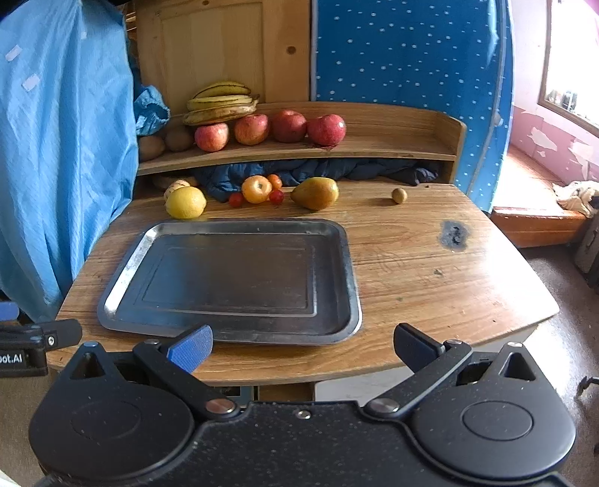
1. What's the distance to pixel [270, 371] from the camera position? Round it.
0.25 meters
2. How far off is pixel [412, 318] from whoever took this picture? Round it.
0.29 meters
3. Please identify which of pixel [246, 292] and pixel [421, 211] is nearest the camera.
Pixel [246, 292]
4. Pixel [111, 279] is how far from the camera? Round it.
0.30 meters
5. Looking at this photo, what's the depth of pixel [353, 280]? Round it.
0.31 meters
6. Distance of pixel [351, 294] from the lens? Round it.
0.30 meters
